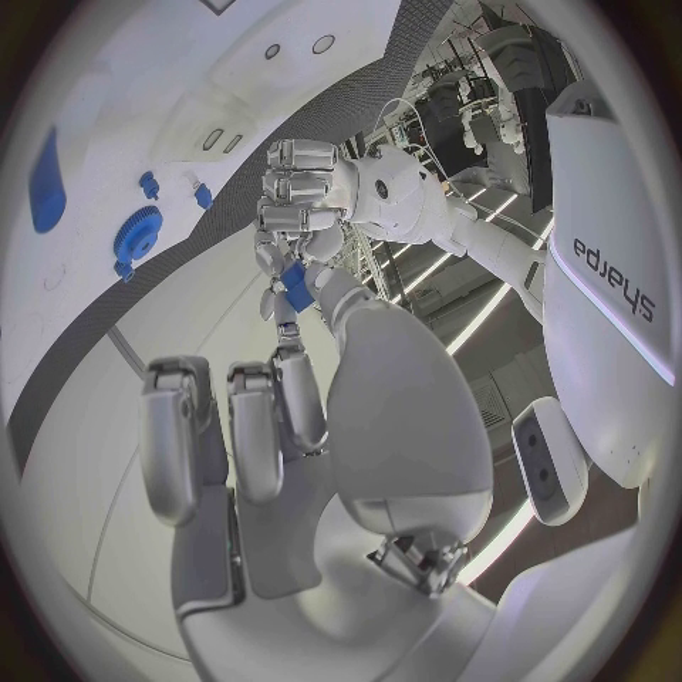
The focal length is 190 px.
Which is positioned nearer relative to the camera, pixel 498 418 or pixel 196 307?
pixel 196 307

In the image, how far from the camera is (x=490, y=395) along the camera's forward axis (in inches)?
81.47

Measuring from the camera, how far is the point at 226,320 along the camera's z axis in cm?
116.3

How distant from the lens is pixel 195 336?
94.8 cm

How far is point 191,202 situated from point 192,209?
0.077 ft

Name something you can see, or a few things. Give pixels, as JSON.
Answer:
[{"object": "blue gear", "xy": [137, 235]}]

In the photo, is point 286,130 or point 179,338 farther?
point 179,338

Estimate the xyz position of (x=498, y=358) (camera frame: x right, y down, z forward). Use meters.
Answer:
(2.292, 0.202, 2.115)

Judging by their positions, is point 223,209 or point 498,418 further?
point 498,418

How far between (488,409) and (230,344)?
300.0cm

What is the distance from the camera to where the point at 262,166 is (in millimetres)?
287

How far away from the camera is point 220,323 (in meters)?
1.124

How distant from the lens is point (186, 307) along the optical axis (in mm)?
901

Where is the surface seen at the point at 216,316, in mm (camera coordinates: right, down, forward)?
(-763, -127, 1090)

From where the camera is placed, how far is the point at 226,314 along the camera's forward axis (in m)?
1.163

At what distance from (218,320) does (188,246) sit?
90.7cm

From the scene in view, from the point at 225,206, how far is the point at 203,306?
908mm

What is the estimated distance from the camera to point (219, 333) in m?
1.112
